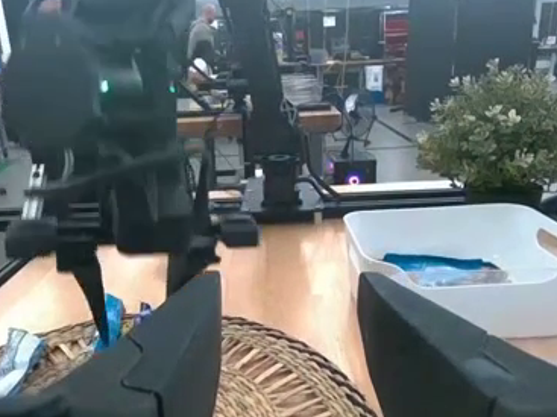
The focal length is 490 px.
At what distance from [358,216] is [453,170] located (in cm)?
13.7

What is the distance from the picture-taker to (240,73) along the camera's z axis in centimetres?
65.4

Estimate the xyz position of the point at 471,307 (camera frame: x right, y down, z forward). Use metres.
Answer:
(0.160, 0.082, 0.417)

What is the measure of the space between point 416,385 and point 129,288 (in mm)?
522

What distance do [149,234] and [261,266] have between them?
31.1 centimetres

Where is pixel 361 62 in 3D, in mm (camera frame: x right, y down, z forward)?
(782, -1381, 4737)

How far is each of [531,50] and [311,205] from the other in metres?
4.584

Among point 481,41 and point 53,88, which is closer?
point 53,88

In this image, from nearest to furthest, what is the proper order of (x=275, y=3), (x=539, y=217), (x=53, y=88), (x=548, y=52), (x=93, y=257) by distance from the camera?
(x=53, y=88) → (x=93, y=257) → (x=539, y=217) → (x=275, y=3) → (x=548, y=52)

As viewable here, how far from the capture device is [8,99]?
0.916 feet

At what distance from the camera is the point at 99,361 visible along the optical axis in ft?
0.209

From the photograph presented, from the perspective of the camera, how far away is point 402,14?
4.601 m

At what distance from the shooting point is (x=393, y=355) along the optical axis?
3.45 inches

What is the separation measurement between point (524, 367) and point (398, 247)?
1.573 ft

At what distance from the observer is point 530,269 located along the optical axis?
497 millimetres

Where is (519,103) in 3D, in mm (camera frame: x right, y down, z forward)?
(257, -112, 542)

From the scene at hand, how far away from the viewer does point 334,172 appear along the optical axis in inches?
112.80

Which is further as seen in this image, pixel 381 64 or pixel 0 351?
pixel 381 64

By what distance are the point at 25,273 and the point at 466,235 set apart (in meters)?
0.537

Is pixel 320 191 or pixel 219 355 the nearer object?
pixel 219 355

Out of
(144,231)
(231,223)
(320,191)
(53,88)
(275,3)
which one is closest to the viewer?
(53,88)

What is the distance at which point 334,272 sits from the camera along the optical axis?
583 mm

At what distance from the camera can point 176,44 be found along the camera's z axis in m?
0.333
